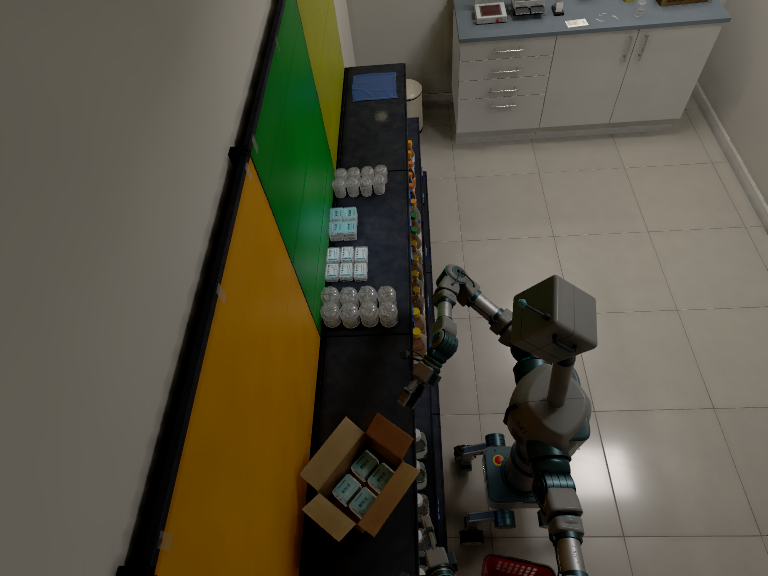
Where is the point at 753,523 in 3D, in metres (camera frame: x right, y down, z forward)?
(1.693, 1.079, 2.365)

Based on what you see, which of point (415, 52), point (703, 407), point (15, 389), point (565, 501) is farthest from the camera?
point (415, 52)

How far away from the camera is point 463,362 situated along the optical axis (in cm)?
295.0

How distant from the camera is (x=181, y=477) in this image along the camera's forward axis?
0.84 m

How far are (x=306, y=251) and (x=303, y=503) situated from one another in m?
0.83

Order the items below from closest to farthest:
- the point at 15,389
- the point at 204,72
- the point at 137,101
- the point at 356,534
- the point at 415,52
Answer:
the point at 15,389, the point at 137,101, the point at 204,72, the point at 356,534, the point at 415,52

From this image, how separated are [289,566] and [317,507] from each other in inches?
6.56

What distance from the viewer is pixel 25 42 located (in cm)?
60.9

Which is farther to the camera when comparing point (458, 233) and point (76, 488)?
point (458, 233)

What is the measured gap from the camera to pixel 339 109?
8.999ft

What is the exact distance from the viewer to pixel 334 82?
2616mm

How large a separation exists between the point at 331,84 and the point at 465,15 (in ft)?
4.59

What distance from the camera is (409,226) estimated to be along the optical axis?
2272 mm

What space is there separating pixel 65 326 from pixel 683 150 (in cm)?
416.7

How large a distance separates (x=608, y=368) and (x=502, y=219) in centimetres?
121.6

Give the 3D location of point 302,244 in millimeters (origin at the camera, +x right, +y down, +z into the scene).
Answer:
(-278, -148, 1758)

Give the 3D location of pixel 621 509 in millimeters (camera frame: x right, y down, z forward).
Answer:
(1126, 1050, 2447)

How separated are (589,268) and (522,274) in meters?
0.42

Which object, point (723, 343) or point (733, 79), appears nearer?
point (723, 343)

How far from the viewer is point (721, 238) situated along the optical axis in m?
3.28

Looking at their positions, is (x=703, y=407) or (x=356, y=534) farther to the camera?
(x=703, y=407)

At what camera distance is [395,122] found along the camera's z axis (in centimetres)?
268.7

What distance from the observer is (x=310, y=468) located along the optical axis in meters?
1.55
